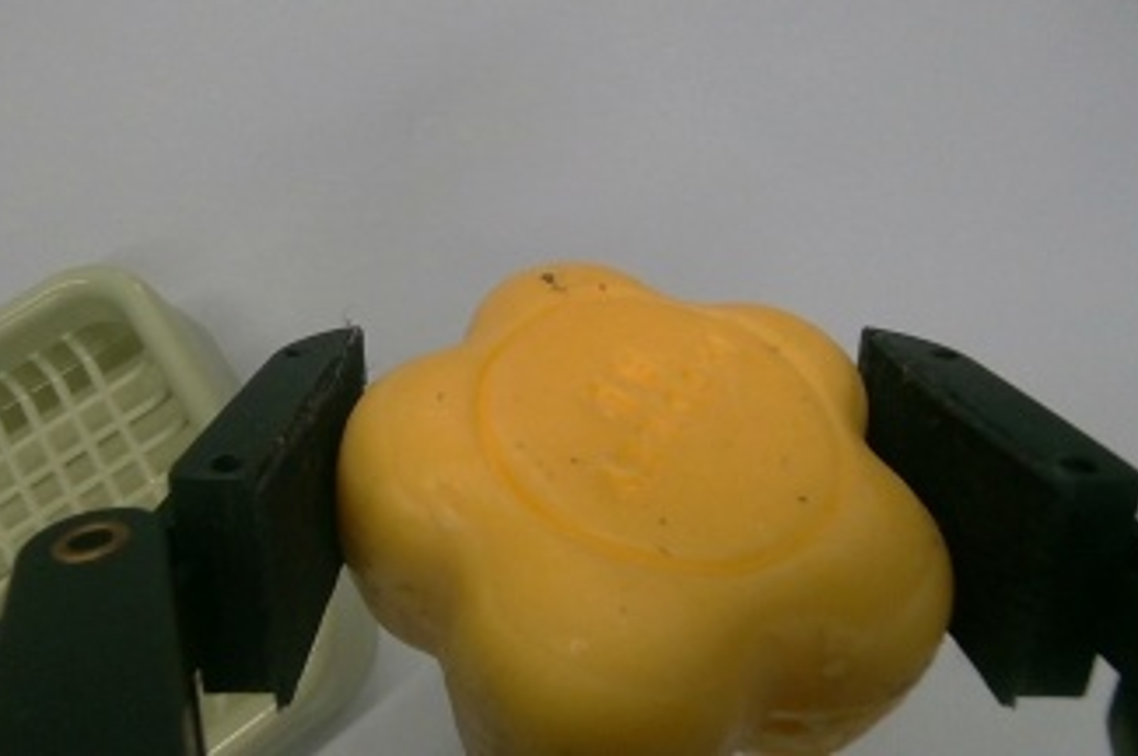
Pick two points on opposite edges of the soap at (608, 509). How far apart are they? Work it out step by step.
Real size ≈ 5.7 cm
Edges: (341, 509), (922, 509)
Size in the image = 922 - 341 = 581 px
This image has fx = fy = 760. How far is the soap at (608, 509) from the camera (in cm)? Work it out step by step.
Distance from the camera = focal length · real size / size in the image = 760 · 5.7 / 581 = 7.5 cm
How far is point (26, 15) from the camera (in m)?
0.26
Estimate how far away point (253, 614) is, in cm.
6.7
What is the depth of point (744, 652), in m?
0.06
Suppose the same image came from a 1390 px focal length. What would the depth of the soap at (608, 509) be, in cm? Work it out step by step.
Distance from the camera = focal length · real size / size in the image = 1390 · 5.7 / 581 = 13.6 cm
